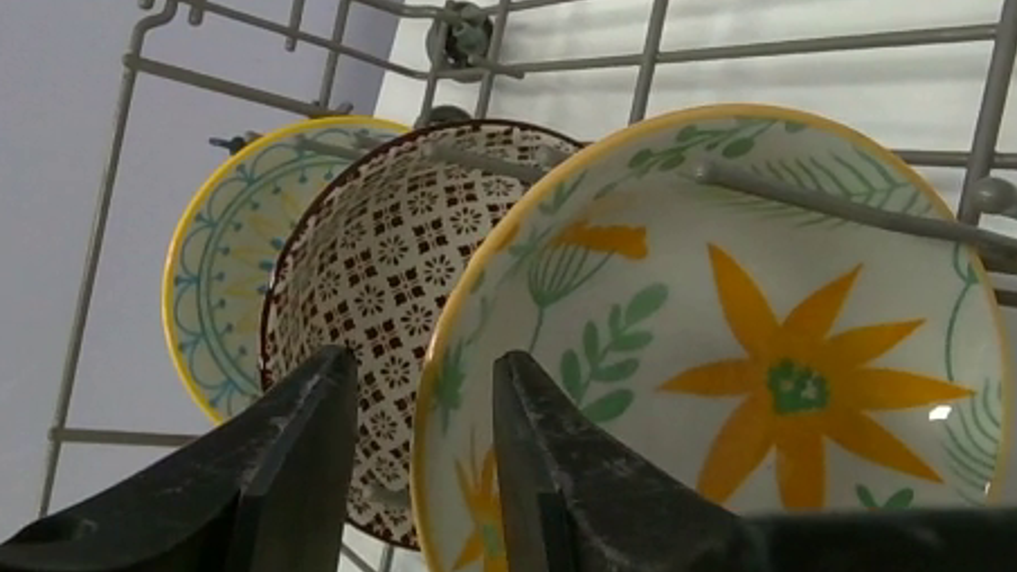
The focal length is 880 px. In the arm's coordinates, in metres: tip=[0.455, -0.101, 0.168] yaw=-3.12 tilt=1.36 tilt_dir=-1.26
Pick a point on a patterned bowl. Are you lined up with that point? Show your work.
Patterned bowl: pixel (790, 356)
Going straight down, the gripper lands at: (438, 366)
Offset right in the picture ≈ 0.011 m
Offset up in the picture ≈ 0.011 m
Picture right, in the arm's axes = (cos(yaw), sin(yaw)) = (cos(-3.12), sin(-3.12)) = (-1.000, -0.022)
Picture up, in the arm's axes = (-sin(yaw), cos(yaw)) = (0.022, -1.000)
Move = offset right × picture right + offset up × picture up = 0.011 × (-1.000, -0.022) + 0.011 × (0.022, -1.000) = (-0.011, -0.011) m
Goal = tip + move = (0.455, -0.101) + (-0.011, -0.011) = (0.444, -0.112) m
Length of the move = √((-0.011)² + (-0.011)²) = 0.016 m
Lined up (within 0.02 m)? 0.016 < 0.02, so yes
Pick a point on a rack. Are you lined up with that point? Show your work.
Rack: pixel (471, 46)
Going straight down, the gripper lands at: (438, 366)
Offset right in the picture ≈ -0.143 m (measured in the arm's xy plane; from this camera angle, the point appears right of the landing spot)
Offset up in the picture ≈ 0.182 m
Picture right, in the arm's axes = (cos(yaw), sin(yaw)) = (cos(-3.12), sin(-3.12)) = (-1.000, -0.022)
Picture up, in the arm's axes = (-sin(yaw), cos(yaw)) = (0.022, -1.000)
Move = offset right × picture right + offset up × picture up = -0.143 × (-1.000, -0.022) + 0.182 × (0.022, -1.000) = (0.147, -0.179) m
Goal = tip + move = (0.455, -0.101) + (0.147, -0.179) = (0.602, -0.280) m
Length of the move = √(0.147² + (-0.179)²) = 0.232 m
Lined up (within 0.02 m)? 0.232 ≥ 0.02, so no
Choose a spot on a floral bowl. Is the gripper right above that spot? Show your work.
Floral bowl: pixel (235, 226)
Going straight down, the gripper lands at: (438, 366)
Offset right in the picture ≈ -0.153 m
Offset up in the picture ≈ 0.079 m
Picture right, in the arm's axes = (cos(yaw), sin(yaw)) = (cos(-3.12), sin(-3.12)) = (-1.000, -0.022)
Picture up, in the arm's axes = (-sin(yaw), cos(yaw)) = (0.022, -1.000)
Move = offset right × picture right + offset up × picture up = -0.153 × (-1.000, -0.022) + 0.079 × (0.022, -1.000) = (0.155, -0.076) m
Goal = tip + move = (0.455, -0.101) + (0.155, -0.076) = (0.610, -0.177) m
Length of the move = √(0.155² + (-0.076)²) = 0.173 m
Lined up (within 0.02 m)? 0.173 ≥ 0.02, so no
